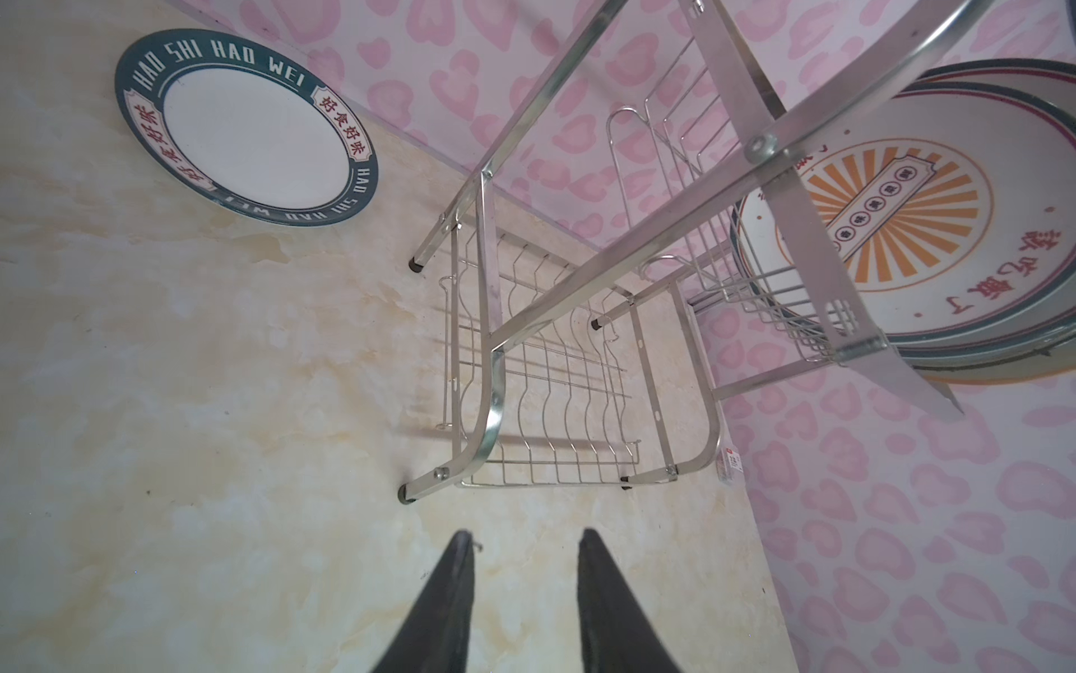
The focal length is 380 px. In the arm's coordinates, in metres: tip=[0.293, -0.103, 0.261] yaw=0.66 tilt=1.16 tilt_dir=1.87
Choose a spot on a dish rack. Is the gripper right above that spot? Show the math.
Dish rack: pixel (752, 152)
Spot straight below the gripper: (290, 579)
Error right in the image ≈ 0.049 m
Error up in the image ≈ 0.115 m
Image right, in the arm's axes = (cos(yaw), sin(yaw)) = (cos(0.66), sin(0.66)) = (0.790, 0.613)
Image up, in the arm's axes = (-sin(yaw), cos(yaw)) = (-0.613, 0.790)
Move = error right × image right + error up × image up = 0.049 × (0.790, 0.613) + 0.115 × (-0.613, 0.790) = (-0.032, 0.121) m
Target = tip + move = (0.293, -0.103) + (-0.032, 0.121) = (0.261, 0.018) m
Length of the move = √((-0.032)² + 0.121²) = 0.125 m
Lined up (within 0.02 m)? 0.125 ≥ 0.02, so no
